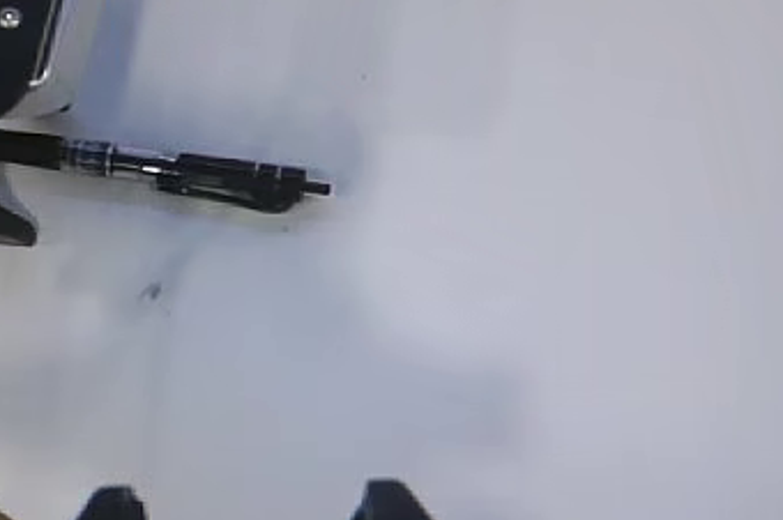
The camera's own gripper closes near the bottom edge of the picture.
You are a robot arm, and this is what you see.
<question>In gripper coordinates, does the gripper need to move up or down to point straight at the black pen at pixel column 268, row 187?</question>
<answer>down</answer>
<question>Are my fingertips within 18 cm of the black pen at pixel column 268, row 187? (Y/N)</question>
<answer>N</answer>
